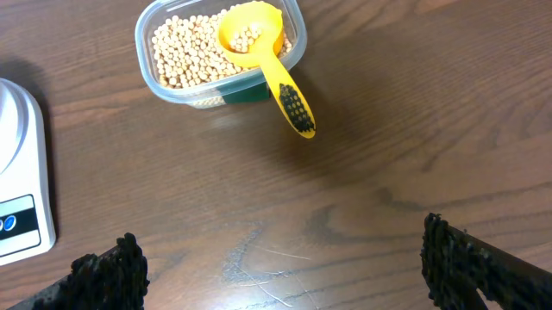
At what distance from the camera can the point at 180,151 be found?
314mm

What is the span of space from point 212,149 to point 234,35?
4.82 inches

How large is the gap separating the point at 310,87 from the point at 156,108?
7.18 inches

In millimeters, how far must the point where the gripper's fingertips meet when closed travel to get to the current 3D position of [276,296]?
203

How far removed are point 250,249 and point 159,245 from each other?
0.316 ft

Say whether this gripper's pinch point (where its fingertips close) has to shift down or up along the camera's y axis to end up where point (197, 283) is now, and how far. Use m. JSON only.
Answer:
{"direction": "down", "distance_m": 0.095}

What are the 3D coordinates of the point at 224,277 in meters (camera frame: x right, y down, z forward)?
(-0.048, 0.124, 0.278)

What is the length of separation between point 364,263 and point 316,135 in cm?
13.8

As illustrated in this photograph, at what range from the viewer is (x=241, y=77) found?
0.813 feet

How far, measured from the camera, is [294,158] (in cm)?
30.2

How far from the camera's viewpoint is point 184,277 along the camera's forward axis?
281mm

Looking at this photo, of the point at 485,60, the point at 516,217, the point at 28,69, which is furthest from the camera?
the point at 28,69

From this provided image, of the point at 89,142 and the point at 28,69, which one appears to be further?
the point at 28,69

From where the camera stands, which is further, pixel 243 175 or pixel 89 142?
pixel 89 142

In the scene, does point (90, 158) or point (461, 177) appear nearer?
point (461, 177)

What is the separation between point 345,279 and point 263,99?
0.207m

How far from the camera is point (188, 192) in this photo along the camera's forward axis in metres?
0.302

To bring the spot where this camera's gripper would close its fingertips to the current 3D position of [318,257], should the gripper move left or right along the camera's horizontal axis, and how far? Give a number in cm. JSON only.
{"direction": "right", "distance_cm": 4.5}

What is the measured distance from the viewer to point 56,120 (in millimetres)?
335

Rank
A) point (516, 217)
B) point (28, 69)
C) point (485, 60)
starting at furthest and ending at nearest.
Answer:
point (28, 69)
point (485, 60)
point (516, 217)

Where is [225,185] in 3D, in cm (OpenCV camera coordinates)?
(-5.1, 3.4, 30.1)

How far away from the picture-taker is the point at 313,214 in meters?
0.286

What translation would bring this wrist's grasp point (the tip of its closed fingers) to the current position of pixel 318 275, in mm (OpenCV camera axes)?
(44, 84, 177)

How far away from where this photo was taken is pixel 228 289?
10.82 inches

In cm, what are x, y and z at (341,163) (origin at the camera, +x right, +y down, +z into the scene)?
(7.2, 1.0, 29.7)

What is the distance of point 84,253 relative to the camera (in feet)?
0.963

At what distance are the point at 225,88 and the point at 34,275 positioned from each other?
28.2cm
